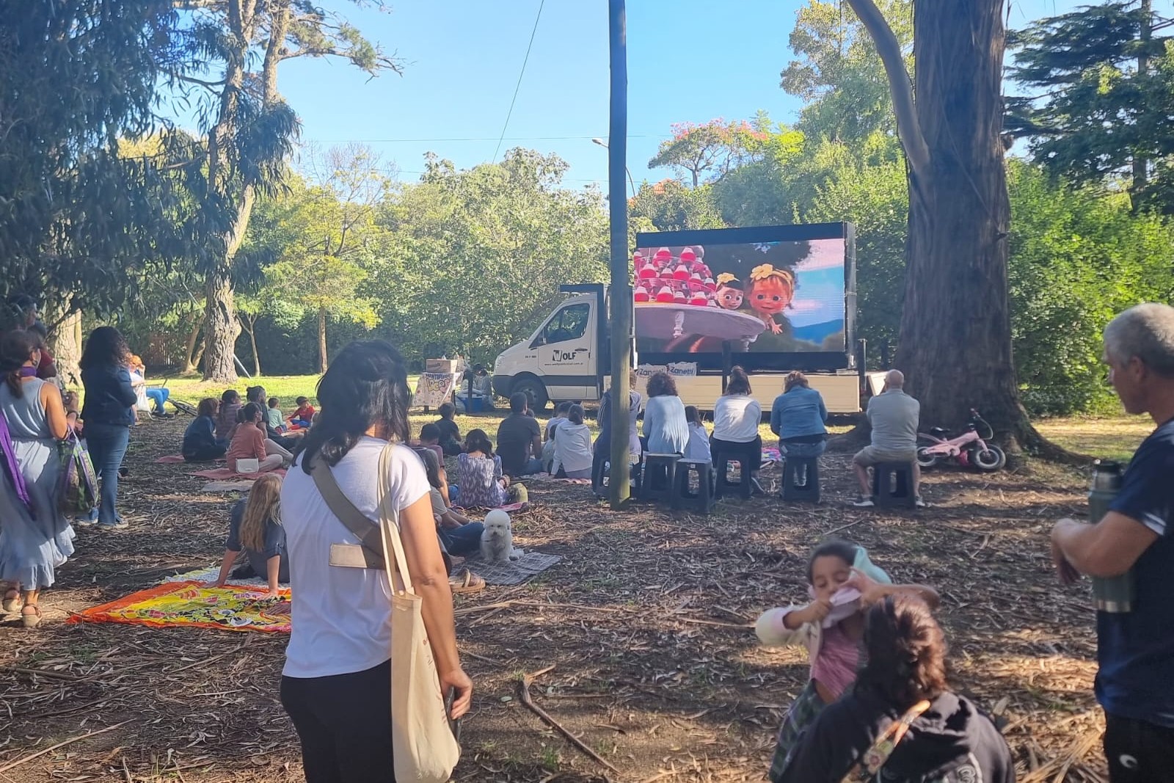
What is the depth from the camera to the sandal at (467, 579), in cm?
635.5
